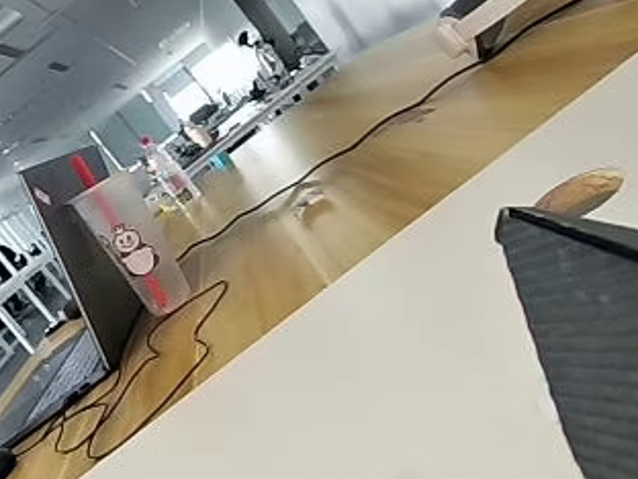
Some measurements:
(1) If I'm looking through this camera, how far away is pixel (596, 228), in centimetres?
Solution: 7.8
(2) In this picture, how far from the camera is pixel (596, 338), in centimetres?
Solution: 7.6
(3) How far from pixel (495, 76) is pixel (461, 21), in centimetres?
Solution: 7.5
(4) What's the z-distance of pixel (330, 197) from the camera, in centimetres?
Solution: 72.9
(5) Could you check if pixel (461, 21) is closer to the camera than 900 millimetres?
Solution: yes
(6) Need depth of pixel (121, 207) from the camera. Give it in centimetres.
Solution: 68.2
